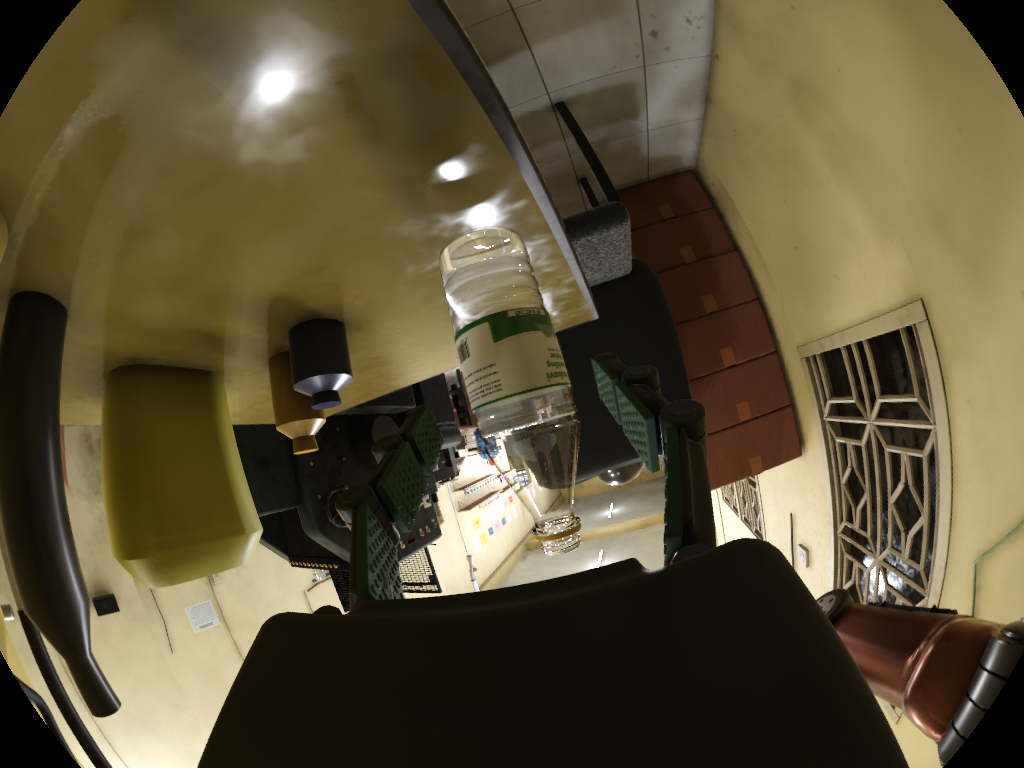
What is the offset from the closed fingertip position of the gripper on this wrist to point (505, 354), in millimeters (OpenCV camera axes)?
(-5, -31, 24)

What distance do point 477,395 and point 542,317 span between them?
0.200 ft

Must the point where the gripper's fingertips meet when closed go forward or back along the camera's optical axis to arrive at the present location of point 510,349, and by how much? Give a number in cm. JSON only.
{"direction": "forward", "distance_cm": 2.4}

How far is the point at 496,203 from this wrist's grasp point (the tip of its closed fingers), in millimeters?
125

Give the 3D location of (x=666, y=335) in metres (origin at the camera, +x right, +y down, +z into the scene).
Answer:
(0.464, -0.146, 0.968)

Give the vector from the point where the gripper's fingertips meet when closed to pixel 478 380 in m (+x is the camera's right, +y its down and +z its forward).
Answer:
(-0.021, -0.017, 0.030)

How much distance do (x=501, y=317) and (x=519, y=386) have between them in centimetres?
4.1

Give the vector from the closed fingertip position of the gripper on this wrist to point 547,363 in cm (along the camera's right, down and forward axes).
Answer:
(1.9, -2.7, 2.8)

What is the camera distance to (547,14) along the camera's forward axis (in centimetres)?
46.5

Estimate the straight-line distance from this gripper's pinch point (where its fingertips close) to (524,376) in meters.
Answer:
0.029

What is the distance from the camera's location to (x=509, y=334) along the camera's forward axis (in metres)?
0.195

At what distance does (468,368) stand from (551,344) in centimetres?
5.1

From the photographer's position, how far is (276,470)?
1.382 meters

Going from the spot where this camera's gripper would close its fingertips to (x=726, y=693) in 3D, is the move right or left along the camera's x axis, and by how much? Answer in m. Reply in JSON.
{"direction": "right", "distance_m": 0.020}

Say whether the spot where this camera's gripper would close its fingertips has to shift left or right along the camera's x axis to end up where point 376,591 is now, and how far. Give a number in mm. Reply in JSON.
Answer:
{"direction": "left", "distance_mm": 36}

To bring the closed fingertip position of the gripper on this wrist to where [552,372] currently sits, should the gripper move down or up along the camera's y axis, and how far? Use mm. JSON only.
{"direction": "up", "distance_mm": 22}

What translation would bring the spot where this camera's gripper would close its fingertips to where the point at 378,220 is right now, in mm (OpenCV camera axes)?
(-77, -107, 2)

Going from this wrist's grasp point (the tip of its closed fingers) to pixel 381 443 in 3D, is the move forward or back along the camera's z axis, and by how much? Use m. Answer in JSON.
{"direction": "back", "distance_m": 0.020}

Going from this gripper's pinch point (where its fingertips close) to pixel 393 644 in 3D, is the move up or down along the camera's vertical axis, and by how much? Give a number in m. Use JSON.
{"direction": "down", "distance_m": 0.022}

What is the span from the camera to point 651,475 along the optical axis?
11049 mm
